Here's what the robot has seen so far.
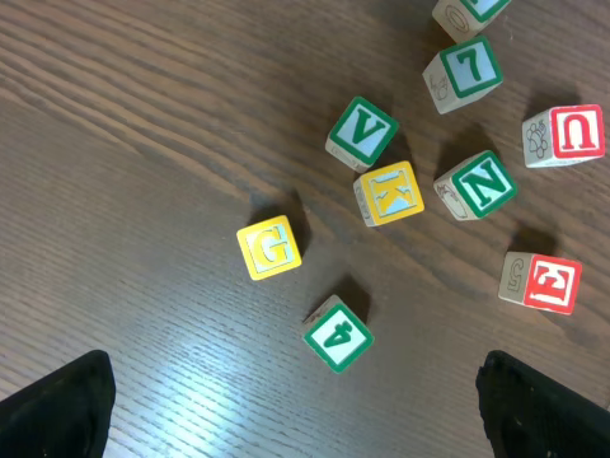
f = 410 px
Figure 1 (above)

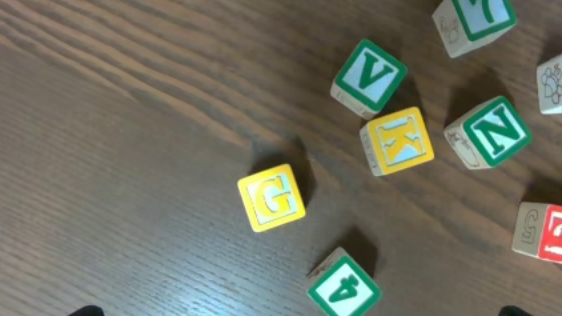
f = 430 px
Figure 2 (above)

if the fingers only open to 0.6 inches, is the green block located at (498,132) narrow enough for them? no
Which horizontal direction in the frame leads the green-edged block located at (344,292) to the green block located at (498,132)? right
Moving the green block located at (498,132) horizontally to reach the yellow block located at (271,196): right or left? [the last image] left
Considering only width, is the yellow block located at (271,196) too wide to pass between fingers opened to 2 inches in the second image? no
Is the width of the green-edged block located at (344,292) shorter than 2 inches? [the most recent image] yes
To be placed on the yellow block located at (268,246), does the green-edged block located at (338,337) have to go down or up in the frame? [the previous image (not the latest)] up
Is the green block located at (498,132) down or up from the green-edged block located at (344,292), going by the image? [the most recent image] up
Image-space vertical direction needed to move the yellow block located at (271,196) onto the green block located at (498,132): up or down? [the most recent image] up
